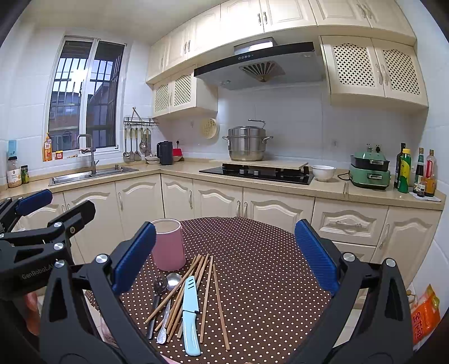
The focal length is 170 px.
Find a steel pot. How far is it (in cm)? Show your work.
Location: (247, 142)
Endpoints: (229, 152), (265, 134)
Size in the image = sqrt((265 - 229)**2 + (152 - 134)**2) = 40 px
Physical size ~ 29.0 cm
Distance from the camera = focal length * physical size / size in the image = 170 * 29.0 / 40 = 123.2 cm
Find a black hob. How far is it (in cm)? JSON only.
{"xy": [301, 176], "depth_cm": 100.5}
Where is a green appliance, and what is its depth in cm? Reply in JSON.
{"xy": [368, 171], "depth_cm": 65.1}
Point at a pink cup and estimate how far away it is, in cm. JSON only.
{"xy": [169, 253], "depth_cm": 34.0}
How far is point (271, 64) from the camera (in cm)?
98.7
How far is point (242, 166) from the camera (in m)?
1.141
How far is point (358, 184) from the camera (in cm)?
71.5
